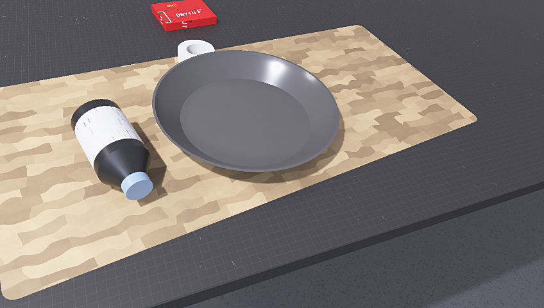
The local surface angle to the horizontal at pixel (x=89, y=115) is 22 degrees.
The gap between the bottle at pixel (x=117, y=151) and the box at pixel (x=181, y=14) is 25.9 cm.
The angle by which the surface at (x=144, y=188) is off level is 90 degrees.
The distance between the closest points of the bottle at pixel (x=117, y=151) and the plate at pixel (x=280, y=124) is 2.8 cm.
